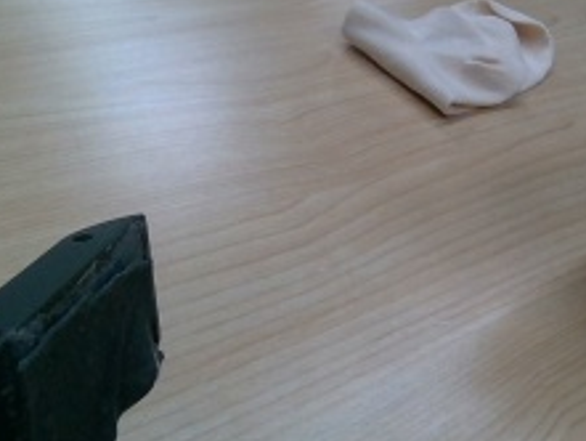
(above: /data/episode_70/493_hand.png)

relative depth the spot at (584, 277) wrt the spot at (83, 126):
-3.6 centimetres
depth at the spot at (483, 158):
25.7 centimetres
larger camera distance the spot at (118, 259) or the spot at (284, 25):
the spot at (284, 25)
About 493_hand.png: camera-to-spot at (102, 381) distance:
7.9 centimetres
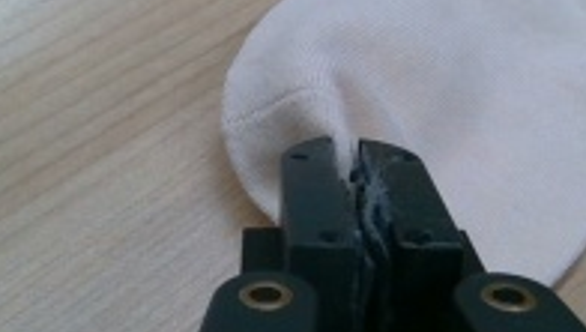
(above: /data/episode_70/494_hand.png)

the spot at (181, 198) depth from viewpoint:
12.1 centimetres
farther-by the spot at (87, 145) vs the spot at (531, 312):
5.6 centimetres
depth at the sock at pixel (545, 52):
14.9 centimetres
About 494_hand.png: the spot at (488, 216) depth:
11.2 centimetres
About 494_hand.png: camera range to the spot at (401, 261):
7.6 centimetres
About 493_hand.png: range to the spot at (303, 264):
20.4 centimetres
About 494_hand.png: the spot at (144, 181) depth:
12.2 centimetres
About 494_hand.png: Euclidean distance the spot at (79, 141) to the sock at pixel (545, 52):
10.4 centimetres
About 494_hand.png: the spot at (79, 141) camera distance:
12.5 centimetres
